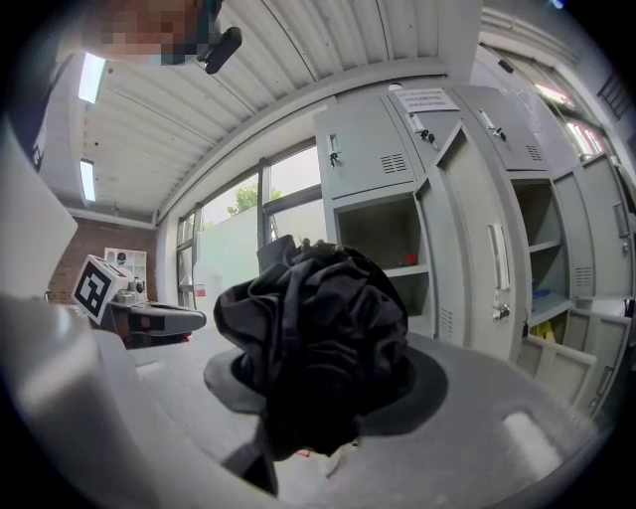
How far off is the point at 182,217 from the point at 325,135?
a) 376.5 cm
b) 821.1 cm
a
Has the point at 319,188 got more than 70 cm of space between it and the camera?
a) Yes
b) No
a
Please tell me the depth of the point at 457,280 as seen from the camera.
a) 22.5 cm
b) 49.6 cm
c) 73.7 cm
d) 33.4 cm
a
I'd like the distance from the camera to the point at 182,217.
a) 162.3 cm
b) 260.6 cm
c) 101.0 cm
b
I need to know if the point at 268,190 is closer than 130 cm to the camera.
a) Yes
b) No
b
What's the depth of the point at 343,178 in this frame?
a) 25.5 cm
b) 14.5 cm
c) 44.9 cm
c
